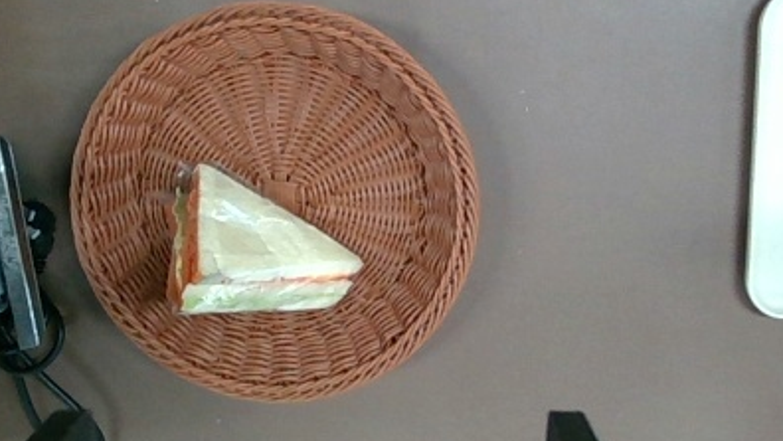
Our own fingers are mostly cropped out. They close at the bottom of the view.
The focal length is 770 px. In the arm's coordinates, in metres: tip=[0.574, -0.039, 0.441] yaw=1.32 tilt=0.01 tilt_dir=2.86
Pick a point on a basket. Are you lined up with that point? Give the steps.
Basket: pixel (293, 97)
Going straight down, the gripper lands at: (365, 159)
Offset right in the image ≈ -0.052 m
Offset up in the image ≈ 0.047 m
Image right, in the arm's axes = (cos(yaw), sin(yaw)) = (cos(1.32), sin(1.32)) = (0.248, 0.969)
Image up, in the arm's axes = (-sin(yaw), cos(yaw)) = (-0.969, 0.248)
Move = offset right · image right + offset up · image up = -0.052 · (0.248, 0.969) + 0.047 · (-0.969, 0.248) = (-0.058, -0.039) m
Target = tip + move = (0.574, -0.039) + (-0.058, -0.039) = (0.516, -0.078) m
Length of the move = √((-0.058)² + (-0.039)²) = 0.070 m
Lined up (within 0.02 m)? 0.070 ≥ 0.02, so no
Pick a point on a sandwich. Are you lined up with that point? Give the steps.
Sandwich: pixel (246, 256)
Going straight down, the gripper lands at: (365, 159)
Offset right in the image ≈ -0.078 m
Offset up in the image ≈ -0.052 m
Image right, in the arm's axes = (cos(yaw), sin(yaw)) = (cos(1.32), sin(1.32)) = (0.248, 0.969)
Image up, in the arm's axes = (-sin(yaw), cos(yaw)) = (-0.969, 0.248)
Move = offset right · image right + offset up · image up = -0.078 · (0.248, 0.969) + (-0.052) · (-0.969, 0.248) = (0.031, -0.088) m
Target = tip + move = (0.574, -0.039) + (0.031, -0.088) = (0.605, -0.127) m
Length of the move = √(0.031² + (-0.088)²) = 0.093 m
Lined up (within 0.02 m)? 0.093 ≥ 0.02, so no
